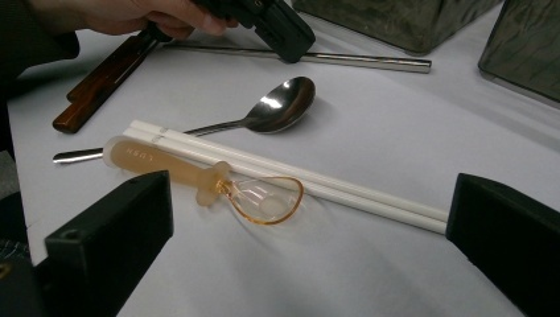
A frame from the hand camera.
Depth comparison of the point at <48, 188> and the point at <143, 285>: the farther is the point at <48, 188>.
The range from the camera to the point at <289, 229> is 139 mm.
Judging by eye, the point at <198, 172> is 158 mm from the camera.
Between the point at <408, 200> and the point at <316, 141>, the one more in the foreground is the point at <408, 200>.
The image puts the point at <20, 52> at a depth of 232 mm.
